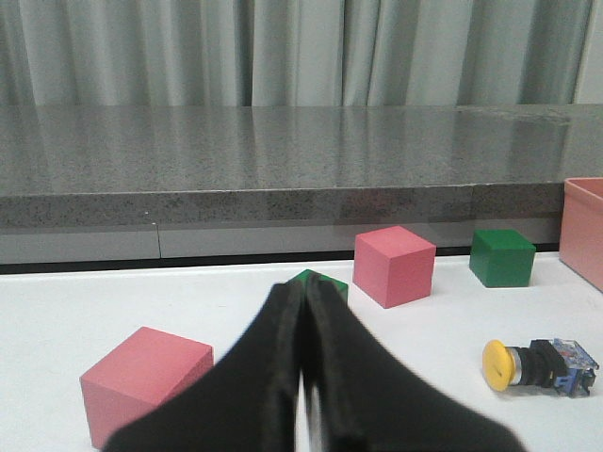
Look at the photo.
The distance between the lens and pixel (431, 363) is 40 cm.
The distance between the lens and pixel (569, 44) is 116 cm.
The distance between the lens and pixel (418, 316) is 46 cm.
The distance between the lens and pixel (162, 367) is 30 cm.
